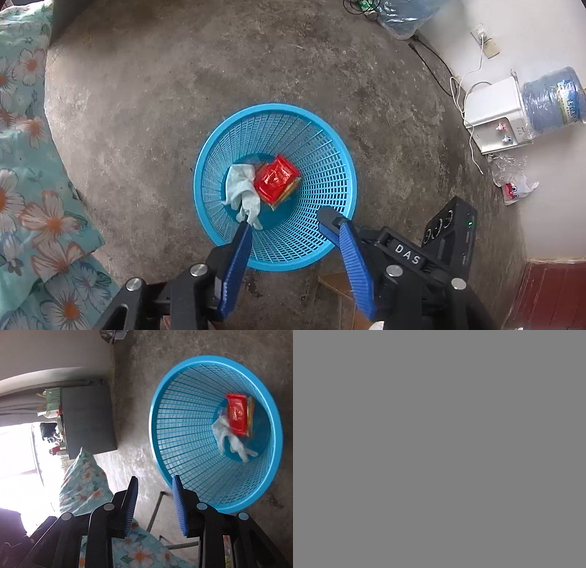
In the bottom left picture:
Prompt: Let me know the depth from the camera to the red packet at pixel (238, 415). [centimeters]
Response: roughly 26.4 cm

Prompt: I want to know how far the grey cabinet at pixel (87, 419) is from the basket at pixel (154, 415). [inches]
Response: roughly 33.5 in

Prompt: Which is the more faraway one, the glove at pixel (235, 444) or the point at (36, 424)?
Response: the point at (36, 424)

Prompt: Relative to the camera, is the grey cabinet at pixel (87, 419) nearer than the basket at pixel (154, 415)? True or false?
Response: false

